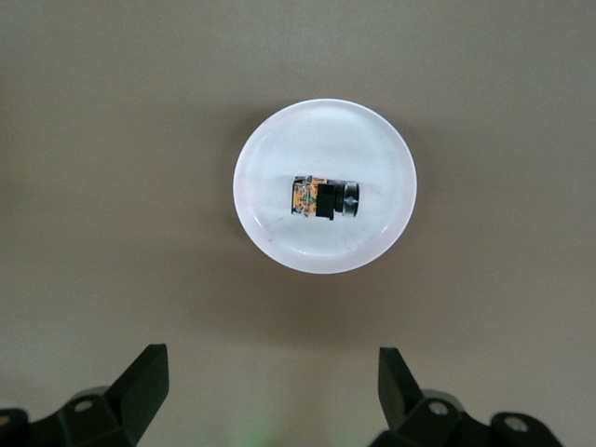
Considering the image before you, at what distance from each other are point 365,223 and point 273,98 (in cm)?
16.1

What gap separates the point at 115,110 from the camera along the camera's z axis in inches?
14.22

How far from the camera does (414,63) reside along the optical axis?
33.2 centimetres

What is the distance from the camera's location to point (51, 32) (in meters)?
0.336

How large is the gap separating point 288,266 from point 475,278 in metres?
0.217

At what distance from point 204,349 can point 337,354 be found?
17.6 cm

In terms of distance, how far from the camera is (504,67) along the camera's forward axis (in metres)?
0.329

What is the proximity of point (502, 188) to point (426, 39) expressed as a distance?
0.170 m

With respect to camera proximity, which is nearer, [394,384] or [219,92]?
[394,384]

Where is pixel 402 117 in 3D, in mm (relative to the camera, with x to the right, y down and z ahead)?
(100, -105, 351)

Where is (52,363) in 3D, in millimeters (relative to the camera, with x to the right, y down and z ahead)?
(-346, 194, 499)

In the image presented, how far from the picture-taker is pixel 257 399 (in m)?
0.505

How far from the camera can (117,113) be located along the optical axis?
36.2 centimetres

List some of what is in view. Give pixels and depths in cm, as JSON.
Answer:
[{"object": "plate", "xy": [279, 246], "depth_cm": 40.1}]

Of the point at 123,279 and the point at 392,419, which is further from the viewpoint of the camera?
the point at 123,279

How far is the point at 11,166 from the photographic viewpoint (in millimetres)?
389

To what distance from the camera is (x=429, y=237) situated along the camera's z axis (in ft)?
1.308

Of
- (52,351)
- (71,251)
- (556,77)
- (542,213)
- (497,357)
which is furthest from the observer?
(52,351)
